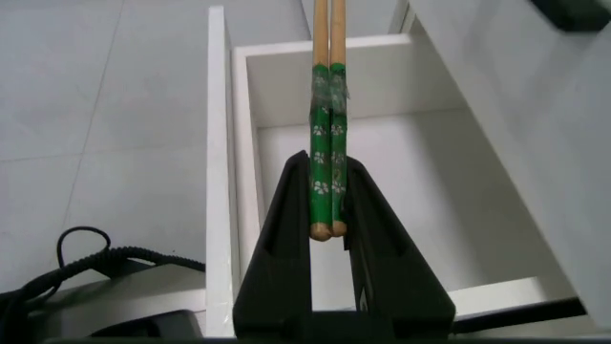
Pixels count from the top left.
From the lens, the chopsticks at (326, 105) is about 12.0 cm away.
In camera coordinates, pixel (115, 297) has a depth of 49.7 cm.
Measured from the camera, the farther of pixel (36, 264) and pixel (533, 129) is pixel (36, 264).
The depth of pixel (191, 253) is 75.7 cm.
